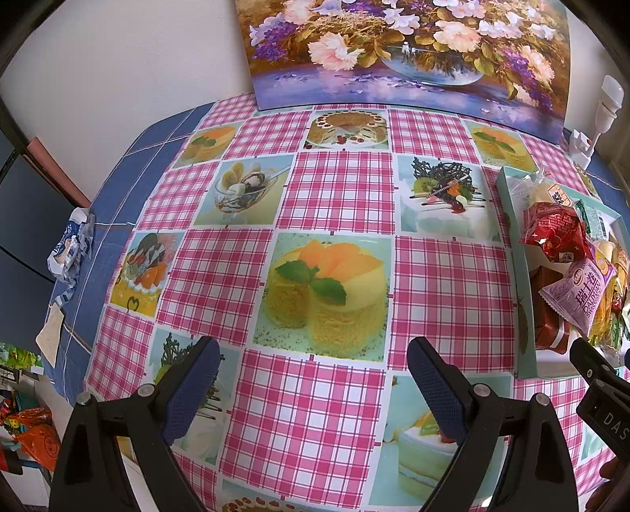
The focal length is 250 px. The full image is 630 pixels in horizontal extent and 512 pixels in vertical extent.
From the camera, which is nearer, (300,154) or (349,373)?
(349,373)

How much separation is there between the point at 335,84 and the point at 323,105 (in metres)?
0.05

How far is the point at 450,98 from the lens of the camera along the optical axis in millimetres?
300

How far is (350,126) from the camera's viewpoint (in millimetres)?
326

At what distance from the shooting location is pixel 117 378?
7.99 inches

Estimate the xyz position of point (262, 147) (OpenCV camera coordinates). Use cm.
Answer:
(-7.6, -16.0, 33.3)

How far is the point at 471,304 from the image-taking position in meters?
0.18

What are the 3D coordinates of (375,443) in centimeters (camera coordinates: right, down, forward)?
(4.7, 14.3, 14.5)

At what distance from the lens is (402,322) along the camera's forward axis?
0.19 meters

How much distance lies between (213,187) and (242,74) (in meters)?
0.34

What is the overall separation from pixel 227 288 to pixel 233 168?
18.4cm

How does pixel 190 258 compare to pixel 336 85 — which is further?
pixel 336 85

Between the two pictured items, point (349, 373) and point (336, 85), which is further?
point (336, 85)

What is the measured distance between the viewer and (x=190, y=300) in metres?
0.23

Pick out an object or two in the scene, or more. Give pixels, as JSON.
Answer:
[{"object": "floral still-life painting", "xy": [401, 47]}]

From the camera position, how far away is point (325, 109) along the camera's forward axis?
0.36 m

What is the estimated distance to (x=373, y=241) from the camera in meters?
0.23

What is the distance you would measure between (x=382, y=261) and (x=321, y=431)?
0.507 ft
